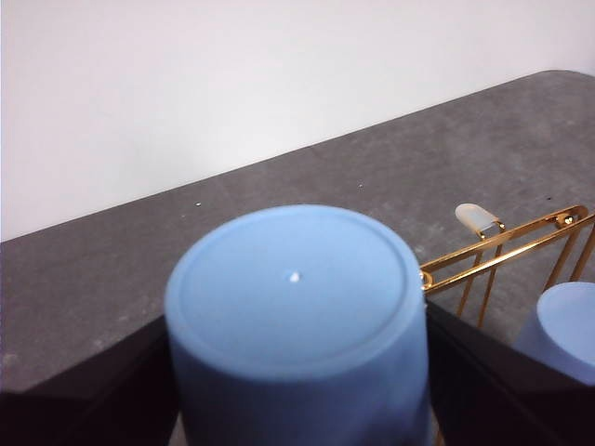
What's the distance from my viewpoint to the surface at x=280, y=144? Answer in inches.
25.6 in

Which is at a greater distance from the camera, the surface at x=182, y=86 or the surface at x=549, y=419?
The surface at x=182, y=86

Depth of the surface at x=229, y=99 from the viewer? Answer in inches.
22.7 in

